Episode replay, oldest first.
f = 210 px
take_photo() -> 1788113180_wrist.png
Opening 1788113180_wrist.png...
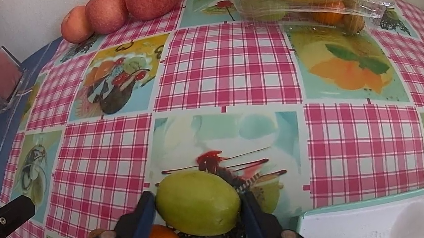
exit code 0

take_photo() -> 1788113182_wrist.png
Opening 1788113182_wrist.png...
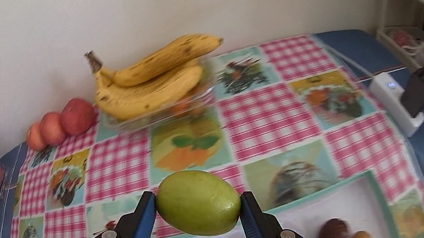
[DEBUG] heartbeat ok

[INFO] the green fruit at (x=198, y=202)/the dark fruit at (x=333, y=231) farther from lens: the dark fruit
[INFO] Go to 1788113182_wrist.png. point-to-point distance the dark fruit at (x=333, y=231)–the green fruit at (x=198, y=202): 15.3 cm
